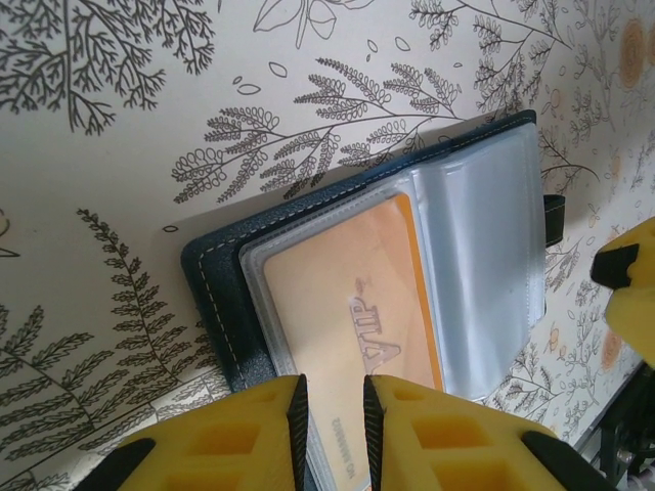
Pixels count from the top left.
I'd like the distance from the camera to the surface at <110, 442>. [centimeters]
9.2
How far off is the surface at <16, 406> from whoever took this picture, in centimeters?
8.1
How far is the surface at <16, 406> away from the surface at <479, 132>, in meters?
0.161
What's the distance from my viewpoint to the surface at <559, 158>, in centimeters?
20.3
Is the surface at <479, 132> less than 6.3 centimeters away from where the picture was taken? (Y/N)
N.
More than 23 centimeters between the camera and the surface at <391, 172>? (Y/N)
N.
